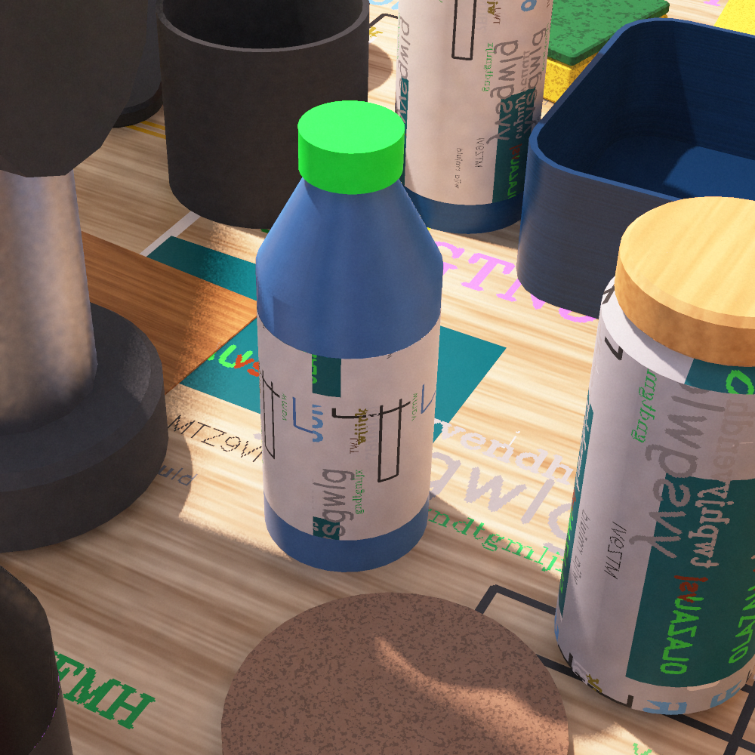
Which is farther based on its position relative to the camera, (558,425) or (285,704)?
(558,425)

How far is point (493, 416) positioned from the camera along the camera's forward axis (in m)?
0.545

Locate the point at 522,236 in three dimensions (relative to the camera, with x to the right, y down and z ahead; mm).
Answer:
(60, -58, 601)

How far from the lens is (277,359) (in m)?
0.437

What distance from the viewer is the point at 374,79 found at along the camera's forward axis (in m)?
0.752

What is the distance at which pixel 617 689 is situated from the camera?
0.431m

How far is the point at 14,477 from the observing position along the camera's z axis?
1.518ft

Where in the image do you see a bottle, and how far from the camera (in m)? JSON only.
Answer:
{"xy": [348, 348], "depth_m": 0.423}

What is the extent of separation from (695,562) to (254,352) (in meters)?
0.233

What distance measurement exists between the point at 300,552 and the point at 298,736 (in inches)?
2.90

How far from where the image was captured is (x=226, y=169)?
2.048ft

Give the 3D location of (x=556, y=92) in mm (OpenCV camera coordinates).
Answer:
(90, -143, 730)

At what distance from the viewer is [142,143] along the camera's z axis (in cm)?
69.5

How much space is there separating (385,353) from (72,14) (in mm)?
129

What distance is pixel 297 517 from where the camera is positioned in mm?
472

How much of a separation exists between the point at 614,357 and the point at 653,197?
0.194m

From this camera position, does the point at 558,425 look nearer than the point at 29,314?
No

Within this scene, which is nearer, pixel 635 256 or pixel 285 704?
pixel 635 256
